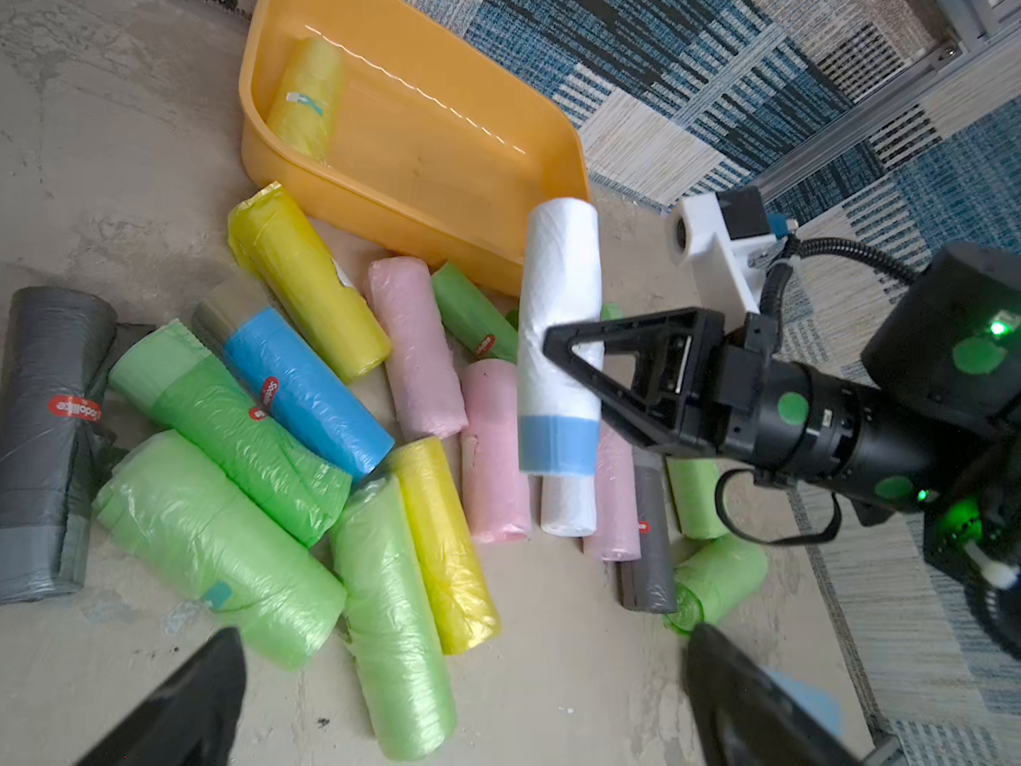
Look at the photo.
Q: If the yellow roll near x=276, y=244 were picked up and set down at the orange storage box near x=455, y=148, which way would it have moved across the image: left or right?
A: right
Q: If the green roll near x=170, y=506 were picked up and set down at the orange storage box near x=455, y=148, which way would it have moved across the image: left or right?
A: right
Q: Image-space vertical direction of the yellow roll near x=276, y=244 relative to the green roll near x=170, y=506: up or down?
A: up
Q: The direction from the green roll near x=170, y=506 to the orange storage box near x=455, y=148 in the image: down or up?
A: up
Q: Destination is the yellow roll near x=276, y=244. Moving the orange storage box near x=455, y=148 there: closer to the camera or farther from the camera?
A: closer
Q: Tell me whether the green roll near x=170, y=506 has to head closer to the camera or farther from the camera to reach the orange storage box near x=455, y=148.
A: farther
